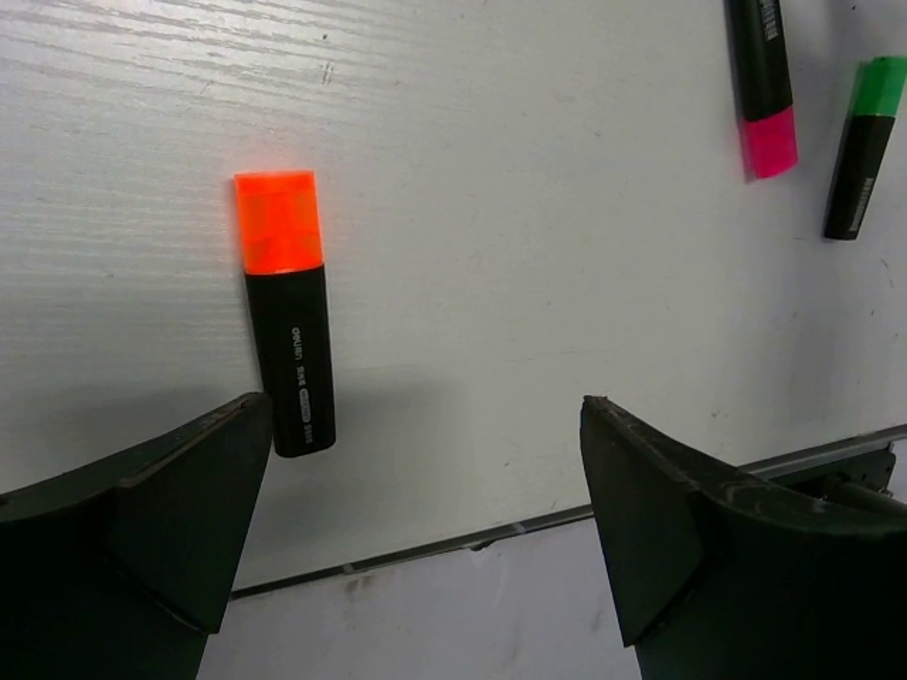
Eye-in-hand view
Query: how long is the orange-capped marker at x=275, y=201 actually, not in the image
Result: ~10 centimetres
Query: how far is it the green-capped marker at x=880, y=78 to the orange-capped marker at x=275, y=201
Result: ~35 centimetres
Query: For the orange-capped marker at x=275, y=201, is its width over 5 centimetres? Return a boolean.
Result: false
